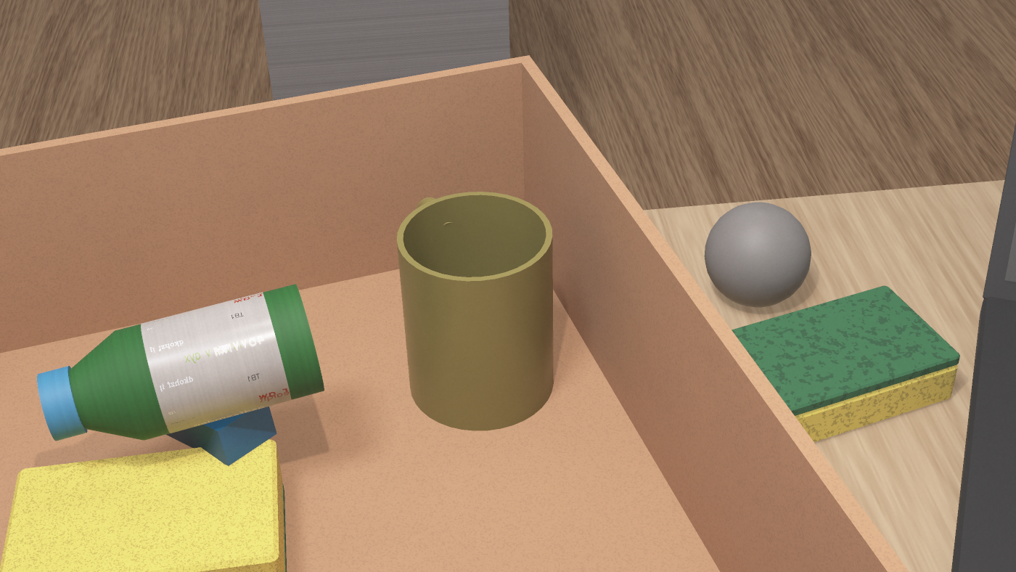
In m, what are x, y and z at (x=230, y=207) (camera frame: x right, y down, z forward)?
(-0.147, -0.042, 0.727)

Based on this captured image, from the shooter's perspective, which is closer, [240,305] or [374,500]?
[240,305]

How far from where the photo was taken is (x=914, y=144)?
6.909ft

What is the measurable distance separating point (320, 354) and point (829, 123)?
158.5 centimetres

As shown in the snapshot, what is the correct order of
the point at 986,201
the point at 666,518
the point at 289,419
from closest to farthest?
1. the point at 666,518
2. the point at 289,419
3. the point at 986,201

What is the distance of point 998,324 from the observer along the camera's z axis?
0.717m

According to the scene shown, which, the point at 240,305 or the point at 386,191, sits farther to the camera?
the point at 386,191

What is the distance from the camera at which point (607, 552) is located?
611 mm

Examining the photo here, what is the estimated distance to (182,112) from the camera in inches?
88.26

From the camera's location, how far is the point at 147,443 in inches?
26.56

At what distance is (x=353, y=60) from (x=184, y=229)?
3.235 feet

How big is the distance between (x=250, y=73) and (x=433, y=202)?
68.73 inches

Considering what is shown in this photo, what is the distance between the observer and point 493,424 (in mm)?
674

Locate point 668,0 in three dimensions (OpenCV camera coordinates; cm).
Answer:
(29.5, -52.4, 252.6)

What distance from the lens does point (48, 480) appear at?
609 mm

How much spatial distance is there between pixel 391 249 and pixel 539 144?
0.108m

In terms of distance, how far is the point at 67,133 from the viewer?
7.203ft
